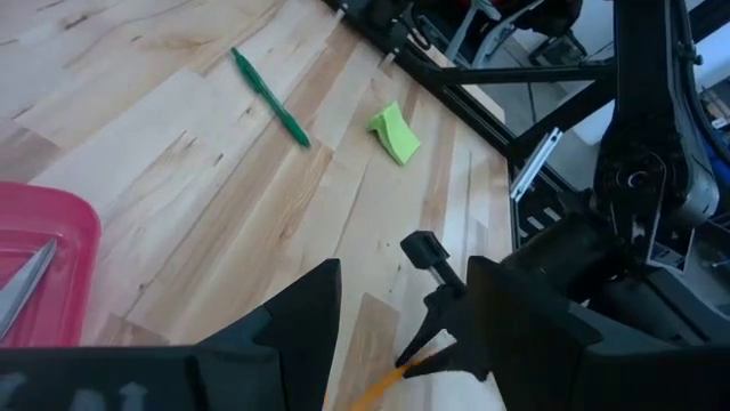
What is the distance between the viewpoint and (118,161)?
28.6cm

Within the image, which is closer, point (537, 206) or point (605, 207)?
point (605, 207)

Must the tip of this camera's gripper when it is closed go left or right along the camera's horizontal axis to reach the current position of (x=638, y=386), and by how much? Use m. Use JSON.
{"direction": "right", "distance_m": 0.024}

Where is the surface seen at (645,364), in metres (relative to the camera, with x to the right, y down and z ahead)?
(0.035, 0.019, 0.046)

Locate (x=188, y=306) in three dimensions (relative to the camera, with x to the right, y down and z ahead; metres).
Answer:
(-0.130, 0.070, 0.265)

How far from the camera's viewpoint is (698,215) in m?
0.23

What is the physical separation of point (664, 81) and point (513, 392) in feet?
0.87

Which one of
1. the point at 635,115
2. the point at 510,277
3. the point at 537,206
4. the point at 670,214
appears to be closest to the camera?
the point at 510,277

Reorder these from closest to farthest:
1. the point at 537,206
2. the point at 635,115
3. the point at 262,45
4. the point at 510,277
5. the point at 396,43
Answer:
the point at 510,277 < the point at 635,115 < the point at 262,45 < the point at 396,43 < the point at 537,206

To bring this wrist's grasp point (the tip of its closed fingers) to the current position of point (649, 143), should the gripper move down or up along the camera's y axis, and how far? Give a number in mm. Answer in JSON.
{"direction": "up", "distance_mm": 62}

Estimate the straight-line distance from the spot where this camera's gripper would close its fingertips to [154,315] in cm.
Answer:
21.7

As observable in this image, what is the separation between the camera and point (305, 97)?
461 mm

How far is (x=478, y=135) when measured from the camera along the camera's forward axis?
2.363ft

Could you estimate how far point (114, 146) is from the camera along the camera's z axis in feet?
0.95

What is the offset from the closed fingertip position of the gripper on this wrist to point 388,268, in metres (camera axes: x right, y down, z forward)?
(0.011, 0.045, 0.291)

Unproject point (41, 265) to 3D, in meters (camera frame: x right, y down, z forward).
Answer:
(-0.198, 0.034, 0.221)

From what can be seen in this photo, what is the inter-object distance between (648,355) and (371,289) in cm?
33.5

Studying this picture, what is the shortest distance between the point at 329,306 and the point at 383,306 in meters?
0.29

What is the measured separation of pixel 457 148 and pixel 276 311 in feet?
1.99

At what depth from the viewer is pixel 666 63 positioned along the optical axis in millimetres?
247

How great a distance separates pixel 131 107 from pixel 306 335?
330mm

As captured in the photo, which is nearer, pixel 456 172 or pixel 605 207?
pixel 605 207

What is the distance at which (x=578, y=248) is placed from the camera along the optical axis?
0.850 feet

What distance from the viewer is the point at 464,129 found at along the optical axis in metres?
0.69

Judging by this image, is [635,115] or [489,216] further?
[489,216]

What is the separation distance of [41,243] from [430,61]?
65.2cm

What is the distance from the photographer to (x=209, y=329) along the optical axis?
26.6 cm
